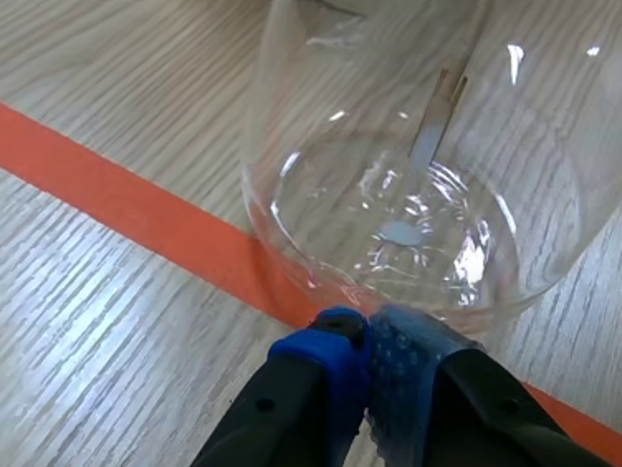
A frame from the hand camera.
Query: Is pixel (x=303, y=466) more in the foreground than pixel (x=344, y=240)?
Result: yes
Query: If you measured from the camera, would pixel (x=194, y=242) or pixel (x=609, y=95) be closer?
Result: pixel (x=194, y=242)
Query: Camera-to-pixel (x=214, y=166) range? No need to be exact.
Result: 198 mm
